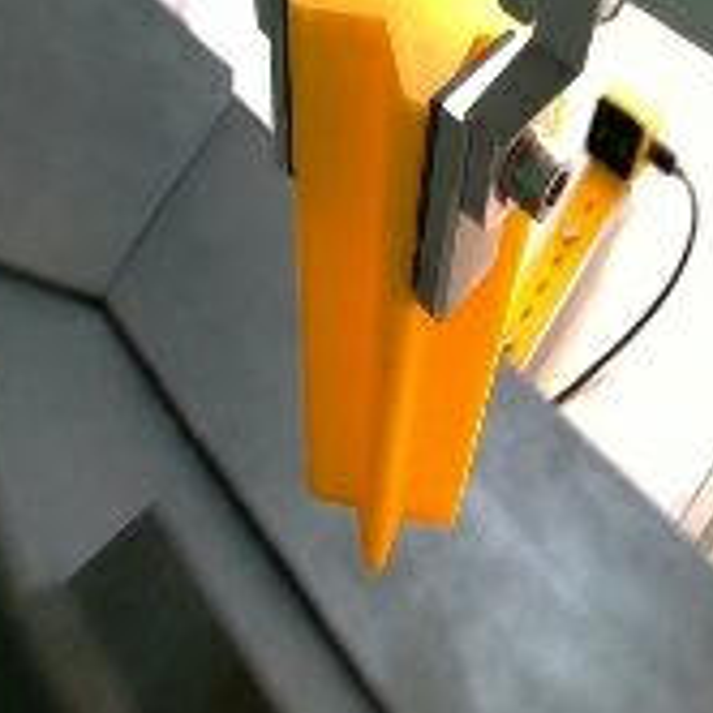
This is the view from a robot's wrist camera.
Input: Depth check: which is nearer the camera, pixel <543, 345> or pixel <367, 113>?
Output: Pixel <367, 113>.
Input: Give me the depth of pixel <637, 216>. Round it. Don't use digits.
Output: Twenty-two inches.
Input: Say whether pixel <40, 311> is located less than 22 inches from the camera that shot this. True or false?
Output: True.
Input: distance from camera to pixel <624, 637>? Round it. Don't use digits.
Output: Fifteen inches.
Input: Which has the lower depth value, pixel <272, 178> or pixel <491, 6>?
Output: Pixel <491, 6>.
